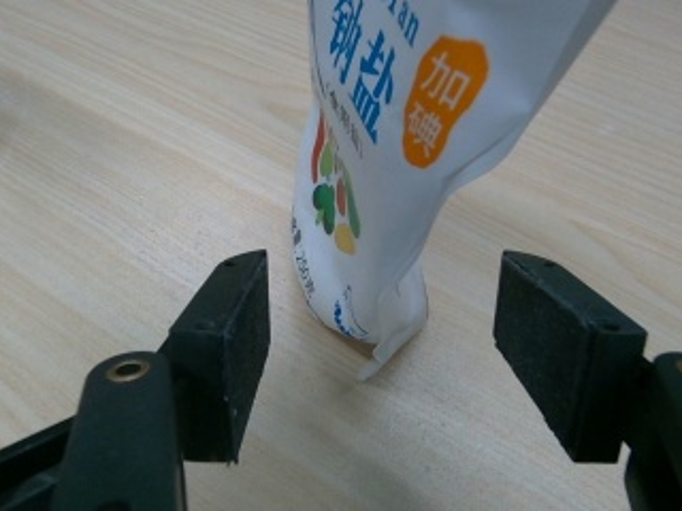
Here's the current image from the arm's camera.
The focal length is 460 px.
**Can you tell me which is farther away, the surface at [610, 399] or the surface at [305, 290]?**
The surface at [305, 290].

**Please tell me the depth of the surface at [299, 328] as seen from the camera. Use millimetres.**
Around 163 mm.

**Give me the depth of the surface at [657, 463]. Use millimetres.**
Around 63 mm.

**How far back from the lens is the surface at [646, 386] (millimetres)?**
Around 68 mm.

